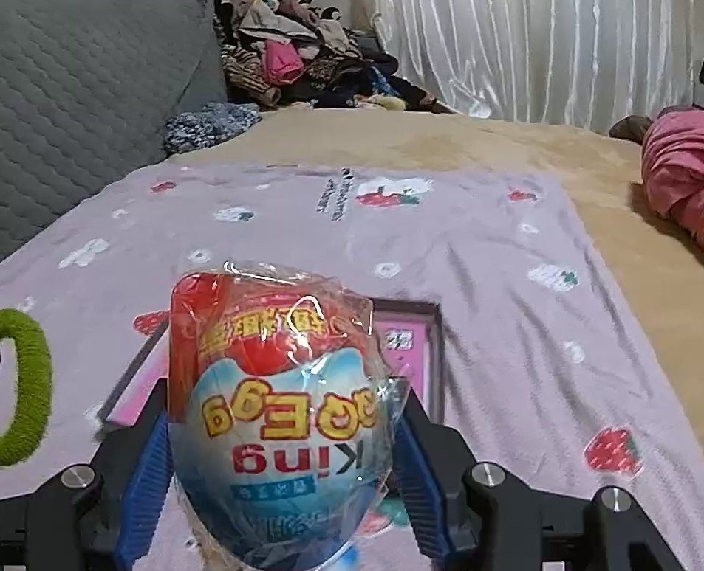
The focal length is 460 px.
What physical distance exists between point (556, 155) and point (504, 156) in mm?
185

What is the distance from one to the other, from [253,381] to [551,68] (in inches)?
109.83

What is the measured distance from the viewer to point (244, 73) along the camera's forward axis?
65.65 inches

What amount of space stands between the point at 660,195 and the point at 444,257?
52.0cm

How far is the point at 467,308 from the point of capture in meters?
0.54

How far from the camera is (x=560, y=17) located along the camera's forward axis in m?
2.09

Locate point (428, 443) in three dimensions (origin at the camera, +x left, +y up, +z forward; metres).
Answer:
(-0.016, -0.032, 0.088)

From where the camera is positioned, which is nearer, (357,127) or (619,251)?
(619,251)

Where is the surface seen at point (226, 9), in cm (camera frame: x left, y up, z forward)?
(55.2, 130.7, 179.9)

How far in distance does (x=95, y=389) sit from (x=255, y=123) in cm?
128.3

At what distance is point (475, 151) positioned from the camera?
114.6 cm

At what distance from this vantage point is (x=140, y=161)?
1150mm

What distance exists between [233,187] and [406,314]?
1.741ft

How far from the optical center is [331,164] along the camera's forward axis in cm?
103.7

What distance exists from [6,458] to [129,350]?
33.6 centimetres

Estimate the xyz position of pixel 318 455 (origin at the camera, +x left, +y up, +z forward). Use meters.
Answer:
(0.006, -0.032, 0.081)

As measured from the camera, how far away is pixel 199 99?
1464 millimetres

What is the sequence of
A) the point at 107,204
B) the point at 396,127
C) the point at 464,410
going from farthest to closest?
1. the point at 396,127
2. the point at 107,204
3. the point at 464,410

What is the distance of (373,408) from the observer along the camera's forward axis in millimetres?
91

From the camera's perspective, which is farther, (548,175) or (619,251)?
(548,175)

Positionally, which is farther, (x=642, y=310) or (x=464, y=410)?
(x=642, y=310)

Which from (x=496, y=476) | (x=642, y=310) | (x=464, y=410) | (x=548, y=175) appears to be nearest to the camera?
(x=496, y=476)

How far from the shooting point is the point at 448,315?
0.53m
